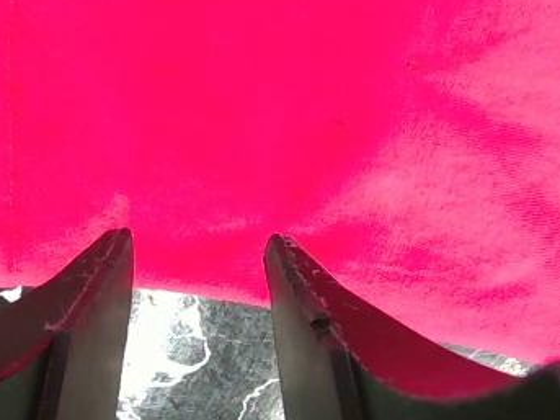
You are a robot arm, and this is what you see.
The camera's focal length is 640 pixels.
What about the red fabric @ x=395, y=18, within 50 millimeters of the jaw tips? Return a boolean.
false
